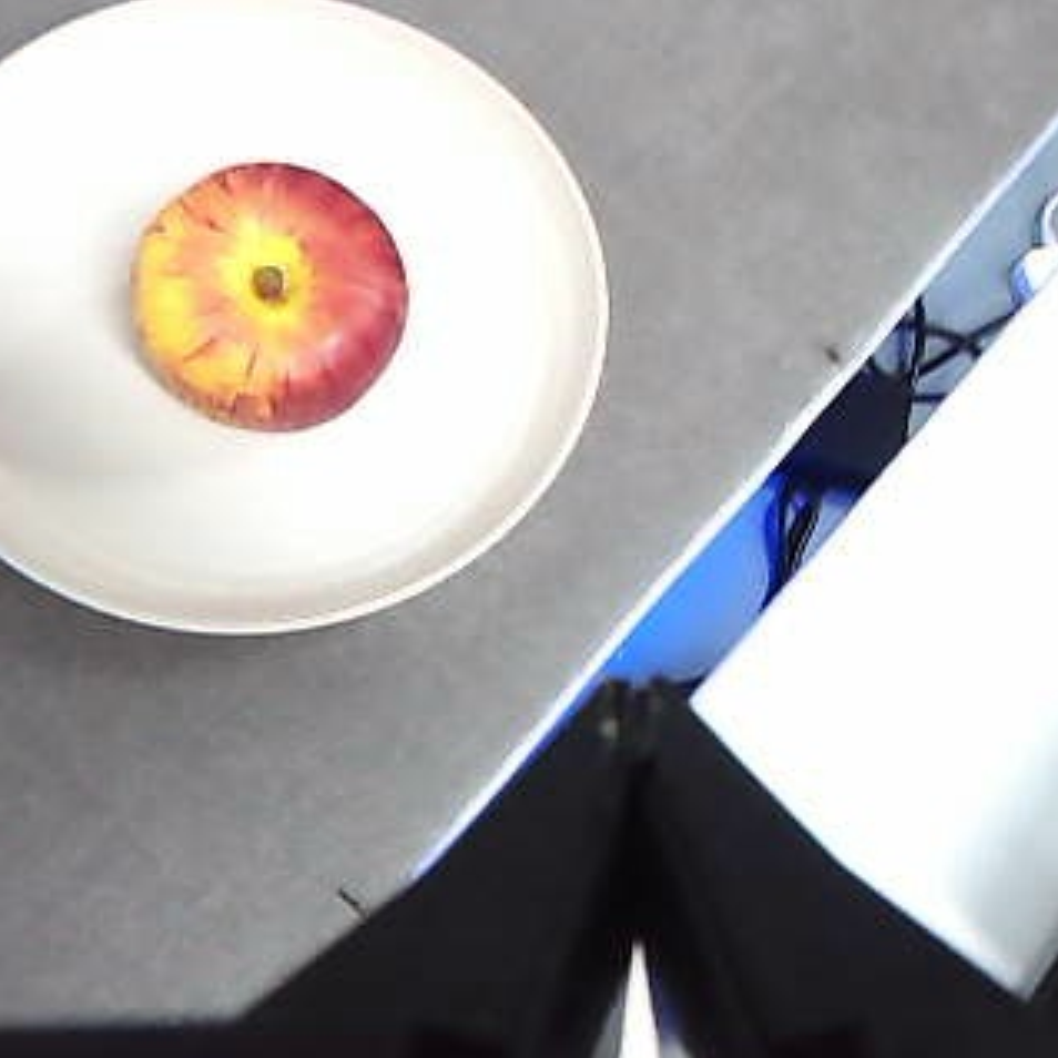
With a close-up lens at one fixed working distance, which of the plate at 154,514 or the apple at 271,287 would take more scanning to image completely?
the plate
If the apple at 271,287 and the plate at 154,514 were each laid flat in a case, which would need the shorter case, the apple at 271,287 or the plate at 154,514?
the apple
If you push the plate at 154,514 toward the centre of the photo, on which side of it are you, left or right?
left
